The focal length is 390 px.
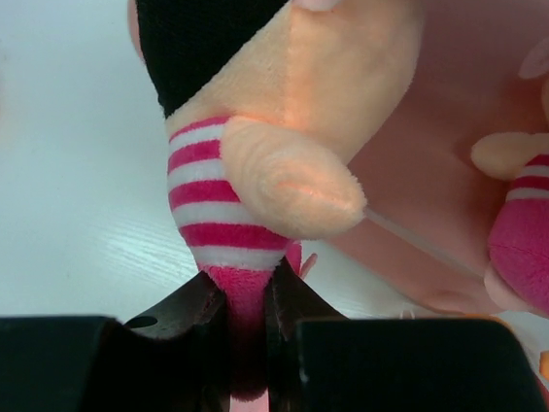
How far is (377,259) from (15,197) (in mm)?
402

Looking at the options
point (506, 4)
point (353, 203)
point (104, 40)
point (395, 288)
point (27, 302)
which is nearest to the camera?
point (353, 203)

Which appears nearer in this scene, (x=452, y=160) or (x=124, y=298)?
(x=452, y=160)

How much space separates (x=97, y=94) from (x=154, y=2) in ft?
1.341

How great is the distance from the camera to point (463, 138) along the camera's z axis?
22.1 centimetres

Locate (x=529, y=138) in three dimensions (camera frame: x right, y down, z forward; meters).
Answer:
(0.126, -0.033, 0.191)

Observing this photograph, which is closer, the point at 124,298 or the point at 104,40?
the point at 124,298

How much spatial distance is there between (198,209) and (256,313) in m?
0.034

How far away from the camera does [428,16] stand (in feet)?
0.805

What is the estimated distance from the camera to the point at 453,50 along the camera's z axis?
0.239 meters

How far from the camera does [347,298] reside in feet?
1.269

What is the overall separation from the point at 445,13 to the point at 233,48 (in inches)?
8.20

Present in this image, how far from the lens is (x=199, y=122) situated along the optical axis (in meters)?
0.107

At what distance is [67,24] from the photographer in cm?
48.6

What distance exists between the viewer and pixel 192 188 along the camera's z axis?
10.2 cm

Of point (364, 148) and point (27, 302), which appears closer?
point (364, 148)

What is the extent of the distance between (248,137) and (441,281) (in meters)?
0.324

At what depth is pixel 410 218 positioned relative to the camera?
21.1 cm

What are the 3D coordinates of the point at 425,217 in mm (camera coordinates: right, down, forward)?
(82, 6, 211)

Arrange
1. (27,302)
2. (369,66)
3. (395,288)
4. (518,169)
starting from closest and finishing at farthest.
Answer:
1. (369,66)
2. (518,169)
3. (395,288)
4. (27,302)

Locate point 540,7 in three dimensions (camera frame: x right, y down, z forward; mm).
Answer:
(169, -126, 244)

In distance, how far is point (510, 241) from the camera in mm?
175

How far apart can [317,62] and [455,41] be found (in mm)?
188
